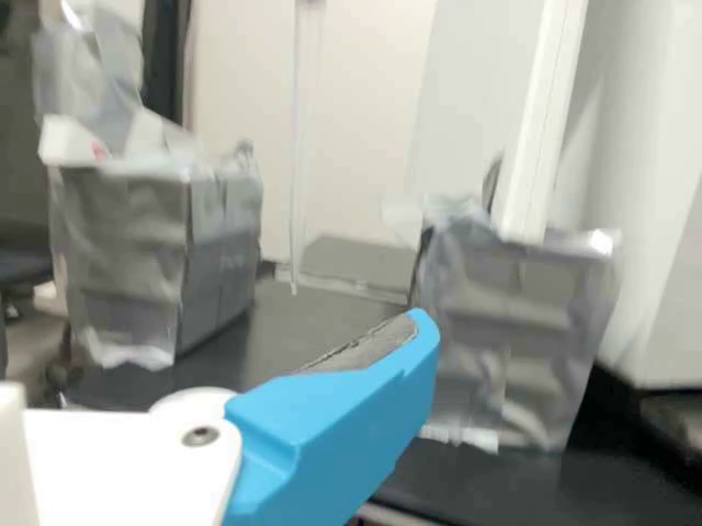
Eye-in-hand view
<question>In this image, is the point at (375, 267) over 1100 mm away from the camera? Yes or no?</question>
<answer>no</answer>
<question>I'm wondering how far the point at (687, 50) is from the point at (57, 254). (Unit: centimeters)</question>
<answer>39.0</answer>
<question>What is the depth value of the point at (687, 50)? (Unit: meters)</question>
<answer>0.241</answer>
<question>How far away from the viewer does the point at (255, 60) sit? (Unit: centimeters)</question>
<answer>110.9</answer>
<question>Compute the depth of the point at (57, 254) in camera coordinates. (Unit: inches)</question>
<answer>12.8</answer>
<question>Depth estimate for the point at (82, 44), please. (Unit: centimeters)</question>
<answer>27.9</answer>
